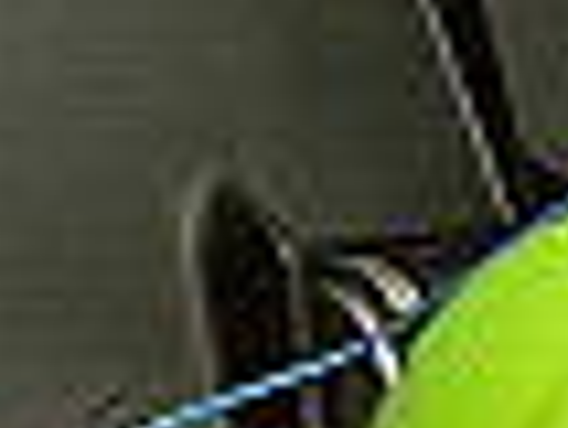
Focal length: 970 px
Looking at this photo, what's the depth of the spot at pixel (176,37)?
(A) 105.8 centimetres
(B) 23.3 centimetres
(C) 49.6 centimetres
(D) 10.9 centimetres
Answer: C
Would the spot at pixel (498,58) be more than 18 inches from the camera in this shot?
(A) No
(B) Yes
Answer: B
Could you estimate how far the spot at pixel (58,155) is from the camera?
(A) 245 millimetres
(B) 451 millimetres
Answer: B
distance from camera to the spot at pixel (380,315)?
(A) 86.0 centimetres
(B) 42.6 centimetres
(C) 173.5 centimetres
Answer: B
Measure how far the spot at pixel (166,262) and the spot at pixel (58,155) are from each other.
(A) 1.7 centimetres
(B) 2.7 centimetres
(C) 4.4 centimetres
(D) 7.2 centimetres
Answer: D
